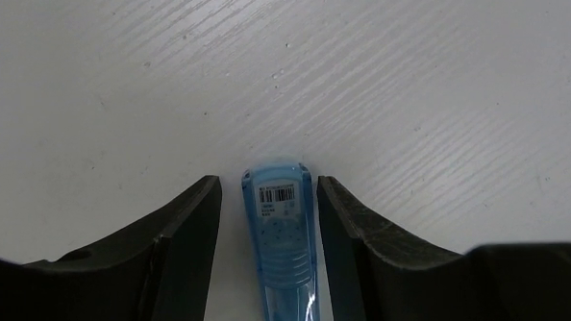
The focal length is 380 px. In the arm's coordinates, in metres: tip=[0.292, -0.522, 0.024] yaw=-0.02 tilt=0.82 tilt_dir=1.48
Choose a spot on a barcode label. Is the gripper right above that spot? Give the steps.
Barcode label: at (278, 193)
Where the gripper would land: (267, 182)
Error right in the image ≈ 0.004 m
Error up in the image ≈ -0.003 m
Image right, in the arm's axes = (cos(yaw), sin(yaw)) = (cos(-0.02), sin(-0.02)) = (1.000, -0.020)
Image up, in the arm's axes = (-sin(yaw), cos(yaw)) = (0.020, 1.000)
Move = error right × image right + error up × image up = 0.004 × (1.000, -0.020) + (-0.003) × (0.020, 1.000) = (0.004, -0.003) m
New position = tip + move = (0.292, -0.522) + (0.004, -0.003) = (0.296, -0.525) m
Length of the move = √(0.004² + (-0.003)²) = 0.005 m
Lined up (within 0.02 m)? 0.005 < 0.02, so yes
